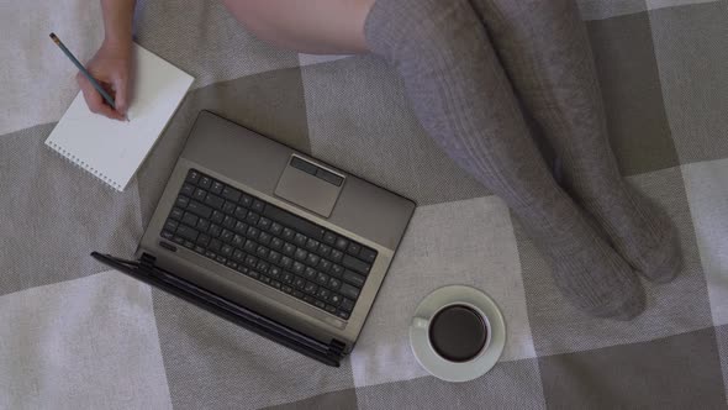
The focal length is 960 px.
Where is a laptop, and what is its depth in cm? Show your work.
Position in the image: (269, 240)
Edges: (161, 198), (383, 279)
Size in the image = sqrt((383 - 161)^2 + (279 - 198)^2) = 236 px
Physical size ≈ 34.4 cm
Distance = focal length * physical size / size in the image = 960 * 34.4 / 236 = 139.9 cm
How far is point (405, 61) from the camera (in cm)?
125.9
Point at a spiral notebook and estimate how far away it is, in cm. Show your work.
Position in the image: (119, 136)
Edges: (77, 164), (182, 71)
Size in the image = sqrt((182 - 77)^2 + (164 - 71)^2) = 140 px
Physical size ≈ 21.0 cm
Distance = focal length * physical size / size in the image = 960 * 21.0 / 140 = 144.0 cm
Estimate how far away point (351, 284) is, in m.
1.390
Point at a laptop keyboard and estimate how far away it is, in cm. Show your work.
Position in the image: (269, 243)
Edges: (175, 201), (363, 285)
Size in the image = sqrt((363 - 175)^2 + (285 - 201)^2) = 206 px
Physical size ≈ 29.9 cm
Distance = focal length * physical size / size in the image = 960 * 29.9 / 206 = 139.3 cm
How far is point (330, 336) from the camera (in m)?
1.393
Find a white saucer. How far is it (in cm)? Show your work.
Position in the image: (446, 364)
Edges: (454, 380), (460, 285)
Size in the image = sqrt((460 - 454)^2 + (380 - 285)^2) = 95 px
Physical size ≈ 13.6 cm
Distance = focal length * physical size / size in the image = 960 * 13.6 / 95 = 137.4 cm
